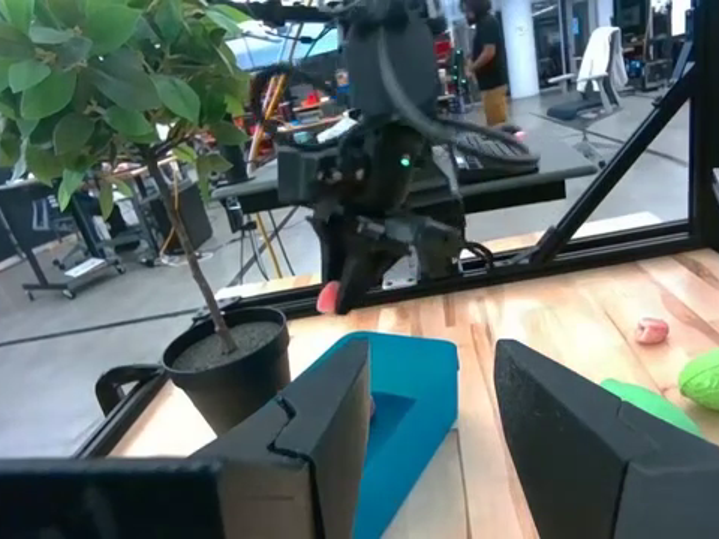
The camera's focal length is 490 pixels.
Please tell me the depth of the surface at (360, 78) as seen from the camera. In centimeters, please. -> Roughly 33.8 centimeters from the viewpoint.
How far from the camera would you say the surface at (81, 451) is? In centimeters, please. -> The camera is 58.5 centimeters from the surface at (81, 451).
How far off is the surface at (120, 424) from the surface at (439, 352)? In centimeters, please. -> About 42.3 centimeters.
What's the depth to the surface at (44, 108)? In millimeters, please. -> Close to 335 millimeters.
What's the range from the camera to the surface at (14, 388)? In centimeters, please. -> Estimated at 270.2 centimeters.
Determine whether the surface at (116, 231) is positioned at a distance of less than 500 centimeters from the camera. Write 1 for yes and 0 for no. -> 1
